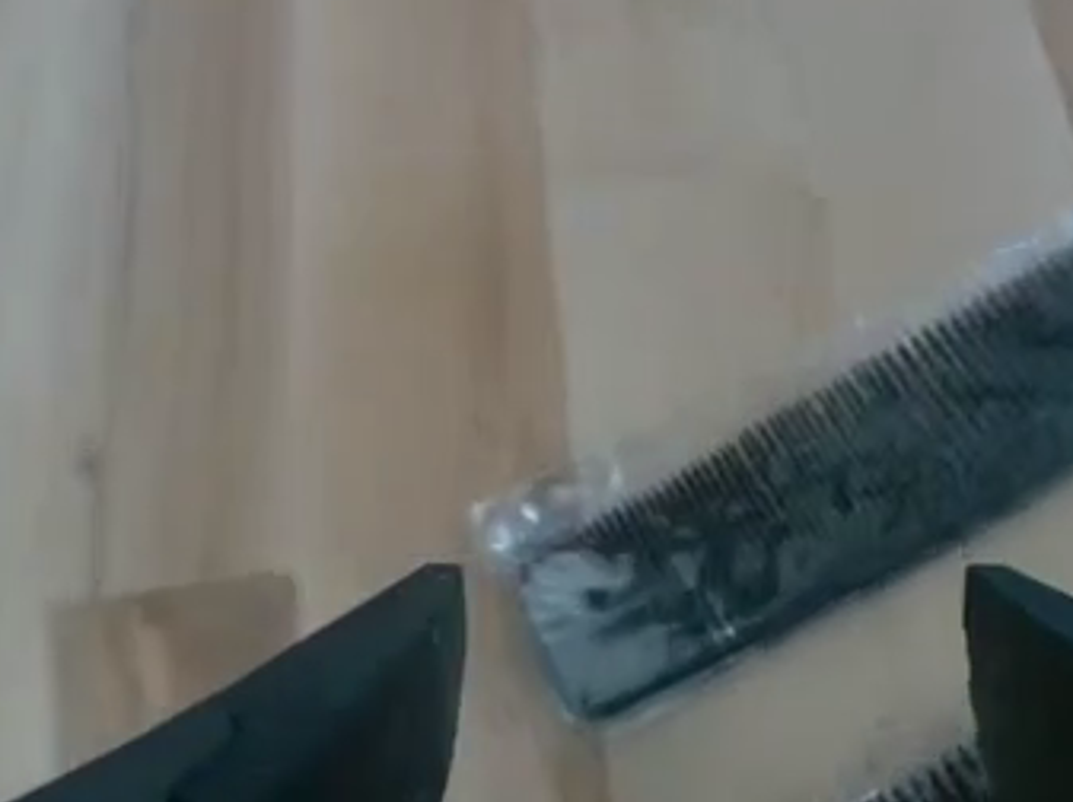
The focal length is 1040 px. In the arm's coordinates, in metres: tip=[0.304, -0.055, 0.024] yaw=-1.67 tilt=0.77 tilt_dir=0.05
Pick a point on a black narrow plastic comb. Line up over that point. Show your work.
Black narrow plastic comb: at (874, 472)
Spot straight below the gripper: (750, 667)
Gap right in the picture ≈ 0.019 m
Gap up in the picture ≈ 0.028 m
Picture right, in the arm's axes = (cos(yaw), sin(yaw)) = (cos(-1.67), sin(-1.67)) = (-0.099, -0.995)
Picture up, in the arm's axes = (-sin(yaw), cos(yaw)) = (0.995, -0.099)
Move = gap right × picture right + gap up × picture up = 0.019 × (-0.099, -0.995) + 0.028 × (0.995, -0.099) = (0.026, -0.022) m
New position = tip + move = (0.304, -0.055) + (0.026, -0.022) = (0.330, -0.077) m
Distance to move = √(0.026² + (-0.022)²) = 0.034 m
Already lined up (within 0.02 m)? 0.034 ≥ 0.02, so no
